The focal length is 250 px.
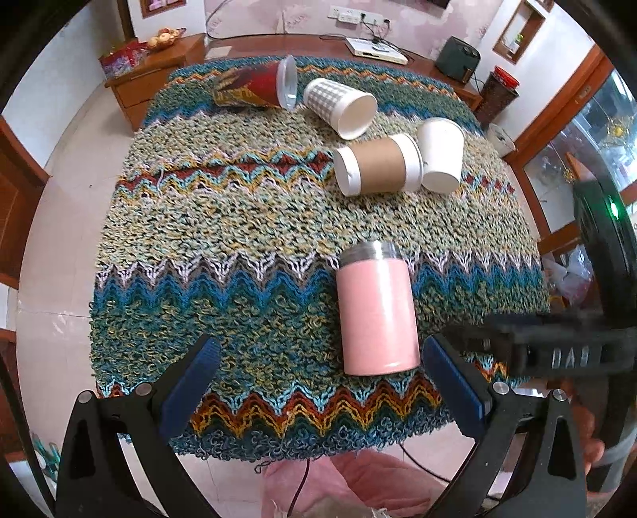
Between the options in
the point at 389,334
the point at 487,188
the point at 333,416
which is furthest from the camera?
the point at 487,188

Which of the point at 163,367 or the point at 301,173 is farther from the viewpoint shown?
the point at 301,173

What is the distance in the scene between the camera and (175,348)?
20.1cm

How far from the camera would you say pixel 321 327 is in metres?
0.23

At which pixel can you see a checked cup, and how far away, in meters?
(340,106), 0.250 meters

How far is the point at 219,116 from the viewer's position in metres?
0.30

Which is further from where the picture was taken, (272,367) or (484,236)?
(484,236)

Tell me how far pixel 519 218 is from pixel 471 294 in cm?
21.0

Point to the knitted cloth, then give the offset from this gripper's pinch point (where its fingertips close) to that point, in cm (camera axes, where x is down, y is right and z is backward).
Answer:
(238,222), offset (-8.1, -8.5, -11.7)

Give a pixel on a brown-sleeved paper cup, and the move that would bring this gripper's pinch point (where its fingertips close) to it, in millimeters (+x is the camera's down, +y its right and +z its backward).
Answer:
(378, 165), offset (-137, 61, -100)

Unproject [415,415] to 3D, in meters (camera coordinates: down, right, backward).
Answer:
(0.158, 0.102, -0.209)

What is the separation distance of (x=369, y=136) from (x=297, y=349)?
0.30 m

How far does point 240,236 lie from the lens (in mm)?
243

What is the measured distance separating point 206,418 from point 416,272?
270mm

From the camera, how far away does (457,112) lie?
0.39 metres

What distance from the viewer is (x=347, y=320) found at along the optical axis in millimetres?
192

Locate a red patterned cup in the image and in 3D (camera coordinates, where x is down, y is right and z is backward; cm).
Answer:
[254,85], at (-24.2, -8.6, -25.5)

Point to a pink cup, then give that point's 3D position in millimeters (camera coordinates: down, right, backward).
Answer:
(376, 314), at (37, 43, -179)

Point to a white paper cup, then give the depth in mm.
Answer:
(442, 155), 254 mm

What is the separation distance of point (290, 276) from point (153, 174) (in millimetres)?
233

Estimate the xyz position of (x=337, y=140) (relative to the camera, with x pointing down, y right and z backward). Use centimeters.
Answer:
(-17.1, 2.5, -30.2)

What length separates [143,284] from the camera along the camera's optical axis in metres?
0.22

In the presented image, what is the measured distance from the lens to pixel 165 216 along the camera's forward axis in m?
0.24
